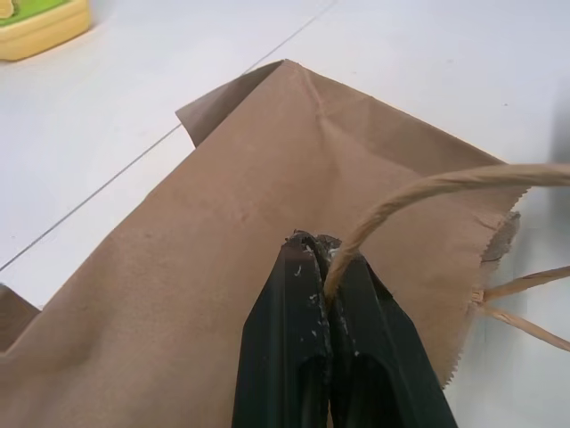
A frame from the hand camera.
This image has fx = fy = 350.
<question>What depth does the camera see the spot at [211, 146] at?</question>
<answer>I'd say 137 millimeters.</answer>
<question>Identify the one closer to the camera: the spot at [57, 254] or the spot at [156, 269].</question>
<answer>Should be the spot at [156, 269].</answer>
<question>Estimate how far from the lens the spot at [161, 221] is.</question>
<answer>The spot at [161, 221] sits about 120 millimeters away.</answer>
<question>What's the distance between the spot at [171, 287] and the spot at [156, 269]?</question>
<answer>About 8 millimeters, straight-line.</answer>
<question>Quick one: the spot at [250, 340] or the spot at [171, 287], which is farther out from the camera?</question>
<answer>Probably the spot at [171, 287].</answer>
<question>What's the camera depth reading for the spot at [203, 204]?</question>
<answer>Somewhere near 124 millimeters.</answer>
